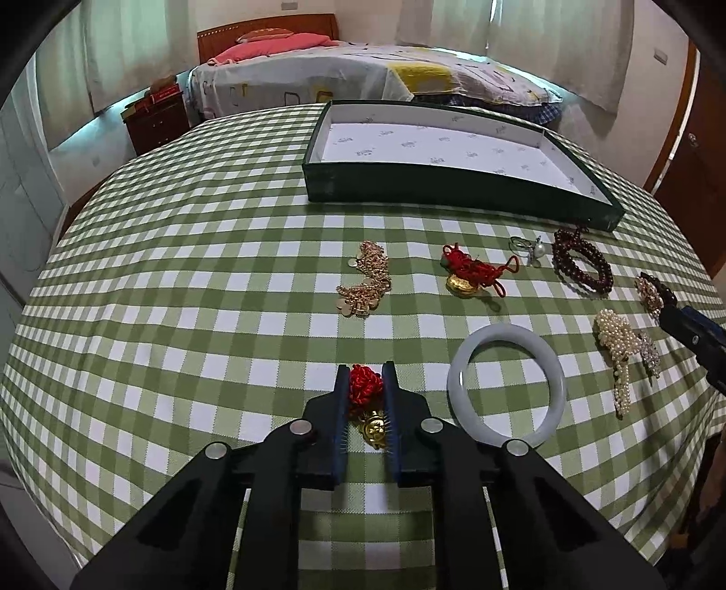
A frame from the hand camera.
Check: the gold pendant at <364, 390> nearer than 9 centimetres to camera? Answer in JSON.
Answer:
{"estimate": false}
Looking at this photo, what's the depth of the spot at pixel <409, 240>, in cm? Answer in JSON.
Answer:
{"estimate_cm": 18.5}
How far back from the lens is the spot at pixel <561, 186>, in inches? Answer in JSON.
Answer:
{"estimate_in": 10.2}
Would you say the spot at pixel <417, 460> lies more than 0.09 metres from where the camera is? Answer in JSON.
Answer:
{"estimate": false}
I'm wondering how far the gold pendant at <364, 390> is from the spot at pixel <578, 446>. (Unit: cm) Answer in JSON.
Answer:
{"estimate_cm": 12.4}
